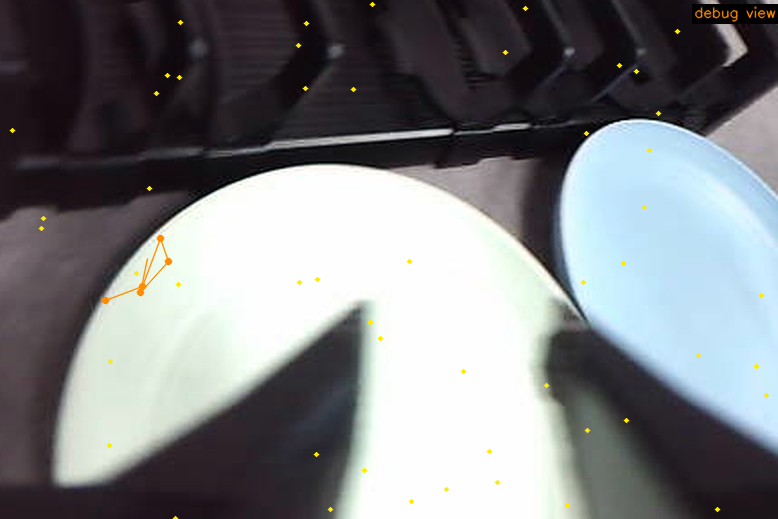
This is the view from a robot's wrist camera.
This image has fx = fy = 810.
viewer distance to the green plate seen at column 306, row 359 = 10.8 centimeters
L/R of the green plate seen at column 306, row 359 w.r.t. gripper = left
